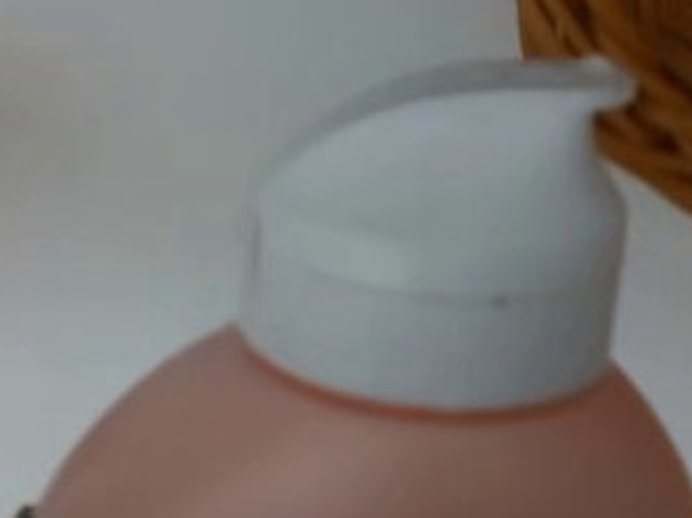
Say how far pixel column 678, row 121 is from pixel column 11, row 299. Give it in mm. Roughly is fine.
approximately 137 millimetres
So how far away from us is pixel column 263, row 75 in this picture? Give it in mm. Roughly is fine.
approximately 240 millimetres
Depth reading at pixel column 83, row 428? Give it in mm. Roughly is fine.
approximately 255 millimetres
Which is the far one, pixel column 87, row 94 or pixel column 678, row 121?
pixel column 87, row 94
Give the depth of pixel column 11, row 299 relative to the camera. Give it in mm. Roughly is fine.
approximately 250 millimetres
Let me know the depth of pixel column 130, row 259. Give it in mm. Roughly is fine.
approximately 248 millimetres
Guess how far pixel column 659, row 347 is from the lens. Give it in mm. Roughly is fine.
approximately 252 millimetres
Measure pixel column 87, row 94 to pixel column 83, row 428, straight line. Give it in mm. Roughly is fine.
approximately 67 millimetres
